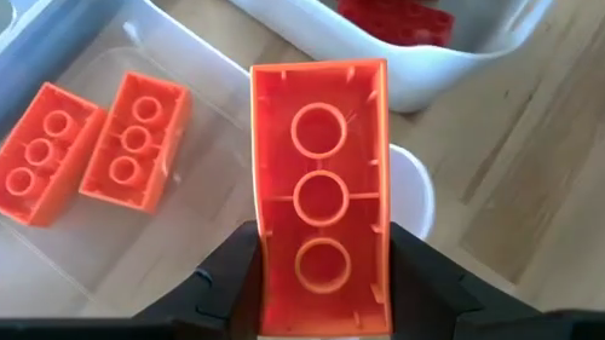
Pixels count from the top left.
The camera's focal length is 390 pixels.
Compare the depth of the spot at pixel <119, 182> and the orange block near <318, 213>; which is closer to the camera?

the orange block near <318, 213>

Give an estimate of the distance between the spot at pixel <259, 44> and the orange block near <318, 213>. [metres]

approximately 0.158 m

in the picture how much farther away the spot at pixel <259, 44> is than the spot at pixel <35, 111>
[metres]

approximately 0.046 m

I'm trying to figure out if the spot at pixel <380, 132> or the spot at pixel <247, 68> is closer to the camera. Which?

the spot at pixel <380, 132>

What's the distance from my viewpoint to the spot at pixel <189, 80> (metres)?

approximately 0.220 m

I want to know how far the spot at pixel <334, 218> is from the camera. [metres]

approximately 0.095 m

Not the pixel distance, the real one: how far is the spot at pixel <247, 68> from the spot at pixel <380, 132> (metres)?

approximately 0.145 m

